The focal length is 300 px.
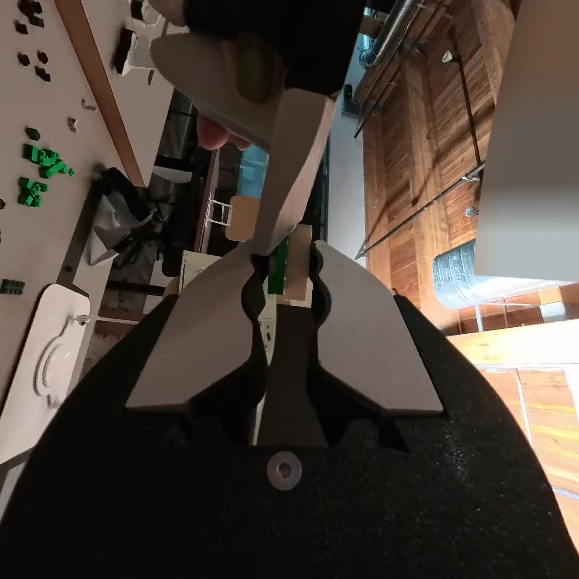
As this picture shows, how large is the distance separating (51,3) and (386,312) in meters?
0.496

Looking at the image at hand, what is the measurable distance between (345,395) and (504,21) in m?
4.356

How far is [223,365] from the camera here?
7.3 centimetres

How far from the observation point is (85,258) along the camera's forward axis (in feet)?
1.663

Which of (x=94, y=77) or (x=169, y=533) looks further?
(x=94, y=77)

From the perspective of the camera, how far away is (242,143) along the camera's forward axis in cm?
14.5

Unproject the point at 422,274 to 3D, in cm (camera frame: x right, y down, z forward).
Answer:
(148.3, -18.9, 331.2)

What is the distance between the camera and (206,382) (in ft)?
0.227

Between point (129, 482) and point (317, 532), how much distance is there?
0.100 ft

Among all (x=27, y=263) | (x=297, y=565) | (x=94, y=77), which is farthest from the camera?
(x=94, y=77)

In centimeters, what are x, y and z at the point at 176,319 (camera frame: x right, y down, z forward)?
(-3.2, 0.8, 8.5)

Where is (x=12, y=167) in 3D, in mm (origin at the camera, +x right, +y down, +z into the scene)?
(-295, -131, 303)

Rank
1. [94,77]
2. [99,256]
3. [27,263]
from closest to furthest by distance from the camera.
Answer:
1. [27,263]
2. [94,77]
3. [99,256]

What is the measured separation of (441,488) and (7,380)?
49.1cm

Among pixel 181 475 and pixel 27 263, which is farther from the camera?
pixel 27 263

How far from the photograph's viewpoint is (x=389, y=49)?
4184 mm

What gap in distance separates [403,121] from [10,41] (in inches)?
217.12

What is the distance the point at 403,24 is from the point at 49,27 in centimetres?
529.8

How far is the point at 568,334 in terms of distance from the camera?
1.763 metres

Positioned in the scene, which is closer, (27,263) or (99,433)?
(99,433)

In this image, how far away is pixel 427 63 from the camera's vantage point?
422.8 centimetres

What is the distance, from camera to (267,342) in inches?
21.28

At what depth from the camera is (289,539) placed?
0.149 ft
